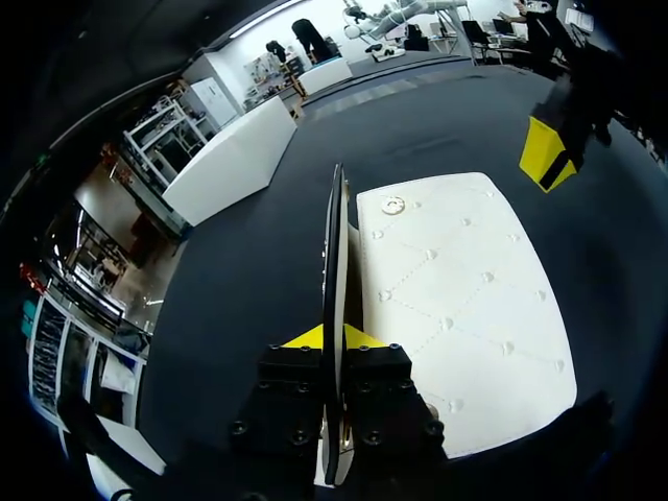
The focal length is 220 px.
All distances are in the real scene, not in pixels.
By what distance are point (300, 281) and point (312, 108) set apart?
41.35 inches

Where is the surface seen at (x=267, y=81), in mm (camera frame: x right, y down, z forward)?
(-1637, -4155, 4159)

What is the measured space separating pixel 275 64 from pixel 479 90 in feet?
18.426

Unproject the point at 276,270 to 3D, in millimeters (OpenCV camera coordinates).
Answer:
(-77, 29, 289)

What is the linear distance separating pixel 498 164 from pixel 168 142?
13.025 ft

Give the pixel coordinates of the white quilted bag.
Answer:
(459,303)

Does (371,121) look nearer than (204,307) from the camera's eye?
No

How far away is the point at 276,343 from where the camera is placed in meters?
0.219

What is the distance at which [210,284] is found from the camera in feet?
1.137

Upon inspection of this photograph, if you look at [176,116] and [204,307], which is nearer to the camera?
[204,307]

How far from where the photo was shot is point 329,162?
414 millimetres

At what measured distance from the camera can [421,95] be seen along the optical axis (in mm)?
473

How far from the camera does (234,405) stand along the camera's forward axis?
0.186 m

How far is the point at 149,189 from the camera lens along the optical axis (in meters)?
2.163

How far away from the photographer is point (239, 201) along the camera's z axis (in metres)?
0.500

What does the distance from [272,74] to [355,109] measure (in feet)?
17.680

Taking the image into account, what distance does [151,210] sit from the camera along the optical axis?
7.821 feet

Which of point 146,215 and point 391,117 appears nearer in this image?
point 391,117
